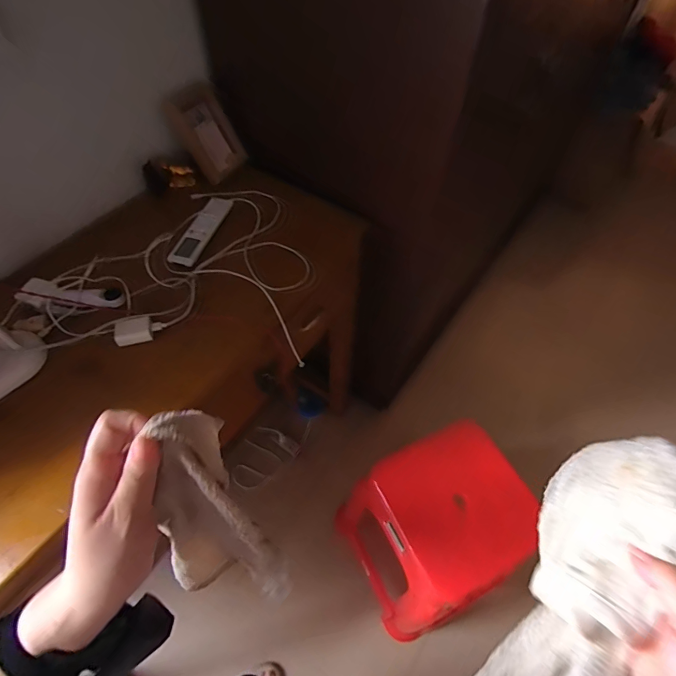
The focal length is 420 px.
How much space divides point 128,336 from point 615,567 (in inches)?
26.15

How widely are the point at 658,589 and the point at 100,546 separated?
0.332 metres

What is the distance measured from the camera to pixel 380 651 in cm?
112.0

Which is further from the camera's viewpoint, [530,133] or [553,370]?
[553,370]

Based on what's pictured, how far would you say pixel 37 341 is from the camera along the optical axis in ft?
2.157

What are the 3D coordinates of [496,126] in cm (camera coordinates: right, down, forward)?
(47.0, -62.6, 123.1)

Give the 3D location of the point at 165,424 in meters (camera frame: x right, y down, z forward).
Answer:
(-0.114, 0.057, 0.275)

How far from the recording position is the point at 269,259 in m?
0.778

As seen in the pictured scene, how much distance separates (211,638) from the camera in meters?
1.085

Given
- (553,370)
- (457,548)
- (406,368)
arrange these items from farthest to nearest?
(553,370) > (406,368) > (457,548)

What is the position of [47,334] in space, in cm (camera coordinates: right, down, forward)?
(-46.3, -0.6, 66.3)

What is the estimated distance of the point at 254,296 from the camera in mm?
724

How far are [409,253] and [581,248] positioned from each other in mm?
1350

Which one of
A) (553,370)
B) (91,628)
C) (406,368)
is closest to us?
(91,628)

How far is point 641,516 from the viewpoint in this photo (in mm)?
262

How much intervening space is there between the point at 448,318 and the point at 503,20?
93.0 cm

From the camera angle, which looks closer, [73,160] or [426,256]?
[73,160]

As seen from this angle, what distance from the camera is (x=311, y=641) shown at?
1.152 m

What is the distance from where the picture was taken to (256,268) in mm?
761

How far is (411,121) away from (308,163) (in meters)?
0.335

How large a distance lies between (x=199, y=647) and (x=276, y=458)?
525 mm

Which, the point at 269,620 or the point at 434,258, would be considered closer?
the point at 269,620

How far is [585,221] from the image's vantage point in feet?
6.958
